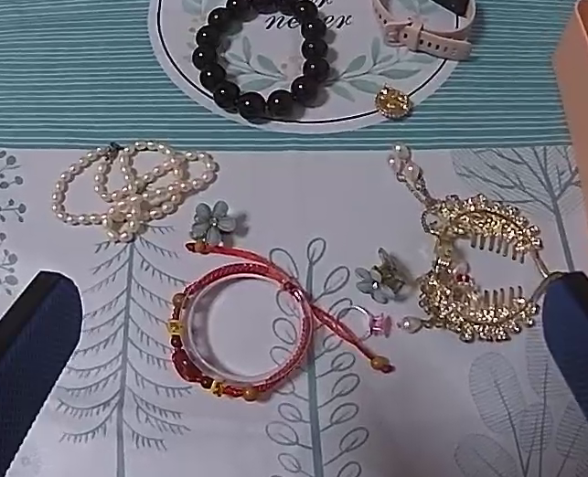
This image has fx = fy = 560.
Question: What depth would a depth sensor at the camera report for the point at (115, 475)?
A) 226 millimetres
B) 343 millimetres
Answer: A) 226 millimetres

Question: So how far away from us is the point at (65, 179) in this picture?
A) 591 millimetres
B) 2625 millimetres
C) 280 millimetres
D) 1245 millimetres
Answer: C) 280 millimetres

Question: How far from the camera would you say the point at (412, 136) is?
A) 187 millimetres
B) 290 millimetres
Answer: B) 290 millimetres

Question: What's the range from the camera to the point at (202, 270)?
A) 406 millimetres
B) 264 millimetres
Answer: B) 264 millimetres

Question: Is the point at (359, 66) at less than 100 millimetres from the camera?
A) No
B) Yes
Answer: A) No

